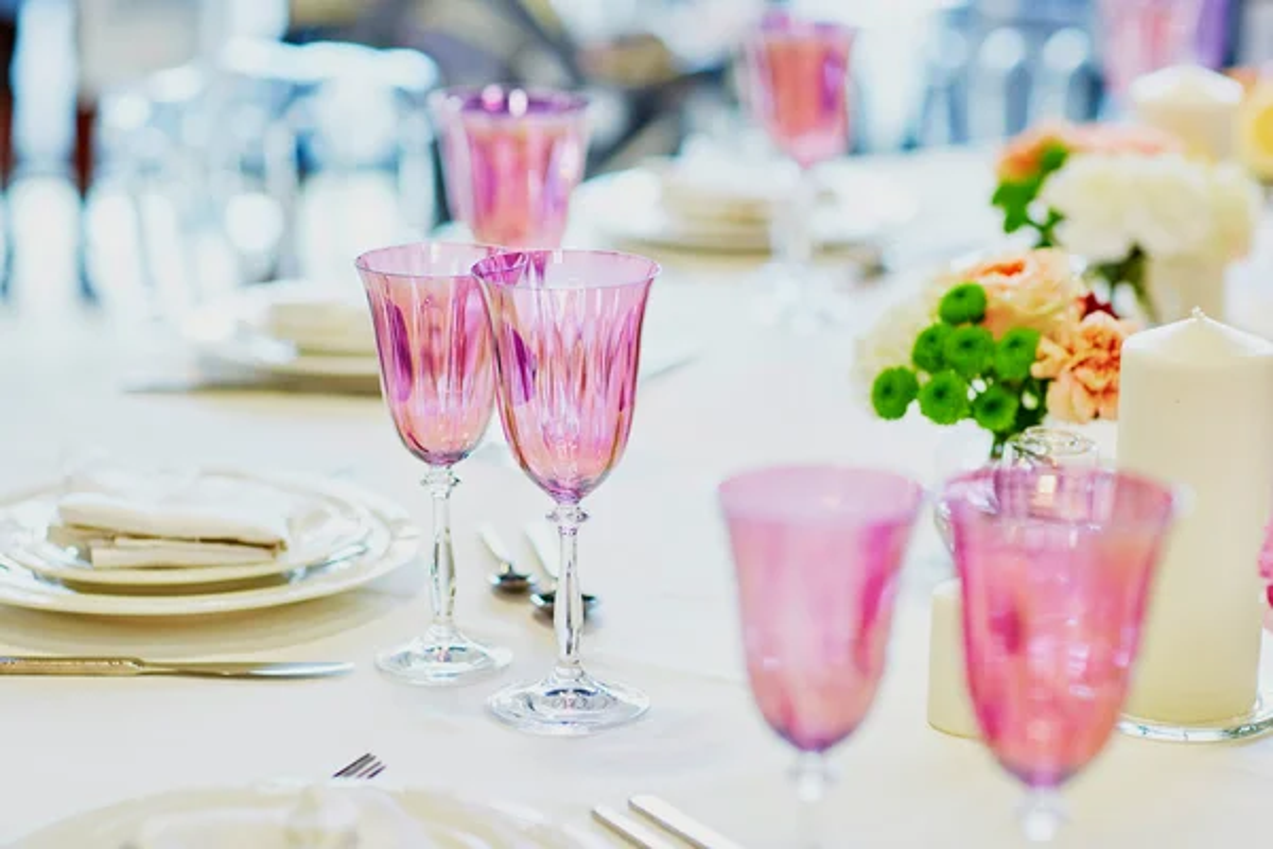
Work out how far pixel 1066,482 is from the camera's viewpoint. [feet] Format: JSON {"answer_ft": 3.8}
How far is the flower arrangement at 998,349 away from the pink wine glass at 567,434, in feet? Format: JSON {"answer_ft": 0.9}
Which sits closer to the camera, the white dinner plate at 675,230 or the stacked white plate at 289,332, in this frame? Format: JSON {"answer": "stacked white plate"}
